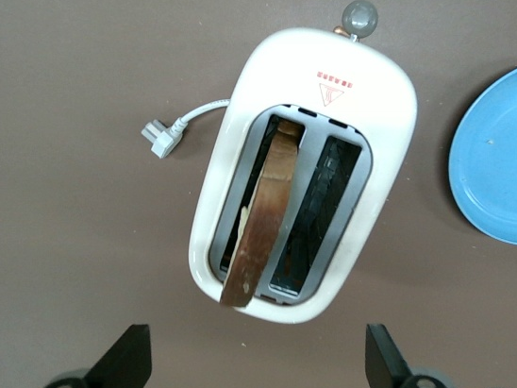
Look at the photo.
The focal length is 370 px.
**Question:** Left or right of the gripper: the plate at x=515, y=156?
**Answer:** right

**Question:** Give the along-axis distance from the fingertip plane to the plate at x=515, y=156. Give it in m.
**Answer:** roughly 0.235 m

